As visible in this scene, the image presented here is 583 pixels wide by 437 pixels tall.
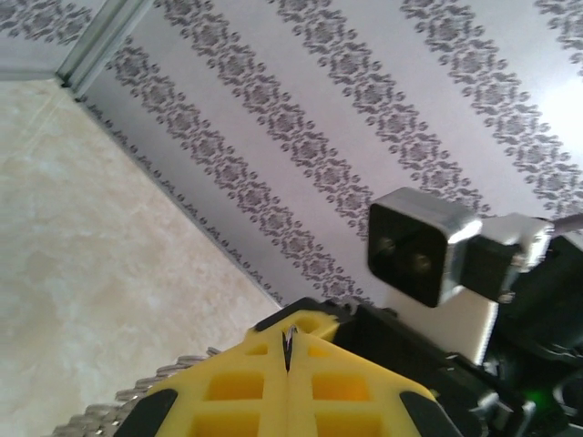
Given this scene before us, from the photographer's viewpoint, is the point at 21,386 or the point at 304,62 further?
the point at 304,62

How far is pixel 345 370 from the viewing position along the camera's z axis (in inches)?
2.84

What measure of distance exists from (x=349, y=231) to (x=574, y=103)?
15.27 inches

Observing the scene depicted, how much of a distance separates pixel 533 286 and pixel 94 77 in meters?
0.678

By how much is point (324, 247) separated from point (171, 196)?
0.985 feet

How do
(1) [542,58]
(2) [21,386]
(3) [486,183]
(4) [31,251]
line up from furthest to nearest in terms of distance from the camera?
(3) [486,183]
(1) [542,58]
(4) [31,251]
(2) [21,386]

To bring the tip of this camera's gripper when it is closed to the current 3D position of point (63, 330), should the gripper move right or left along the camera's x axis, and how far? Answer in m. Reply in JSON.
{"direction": "left", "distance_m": 0.197}

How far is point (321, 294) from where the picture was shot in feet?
2.298

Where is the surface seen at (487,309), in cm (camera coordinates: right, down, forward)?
(8.6, 3.8, 15.1)

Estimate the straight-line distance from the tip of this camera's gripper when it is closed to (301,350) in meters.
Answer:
0.014

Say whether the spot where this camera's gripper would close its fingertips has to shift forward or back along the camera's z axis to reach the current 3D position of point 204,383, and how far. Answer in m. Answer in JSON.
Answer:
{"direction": "back", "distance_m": 0.027}

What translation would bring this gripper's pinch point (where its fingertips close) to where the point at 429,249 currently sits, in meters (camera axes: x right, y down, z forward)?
(0.057, -0.023, 0.050)

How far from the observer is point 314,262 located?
2.227 ft

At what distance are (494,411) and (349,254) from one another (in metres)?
0.521

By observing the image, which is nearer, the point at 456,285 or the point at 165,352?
the point at 456,285

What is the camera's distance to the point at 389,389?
6.5 centimetres

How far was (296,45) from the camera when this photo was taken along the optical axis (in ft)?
1.805

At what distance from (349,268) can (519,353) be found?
0.463 m

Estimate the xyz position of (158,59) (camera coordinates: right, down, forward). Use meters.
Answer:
(-0.208, -0.266, 0.585)

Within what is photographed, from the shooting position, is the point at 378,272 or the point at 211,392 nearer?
the point at 211,392

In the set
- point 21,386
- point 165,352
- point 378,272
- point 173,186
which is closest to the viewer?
point 378,272

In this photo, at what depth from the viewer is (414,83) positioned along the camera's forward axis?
54.6cm

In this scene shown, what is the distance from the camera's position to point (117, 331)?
1.161ft

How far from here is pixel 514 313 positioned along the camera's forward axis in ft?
0.641

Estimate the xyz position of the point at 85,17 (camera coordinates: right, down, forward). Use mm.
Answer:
(-299, -304, 528)

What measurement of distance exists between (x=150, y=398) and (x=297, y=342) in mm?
34

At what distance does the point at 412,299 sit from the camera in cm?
17.7
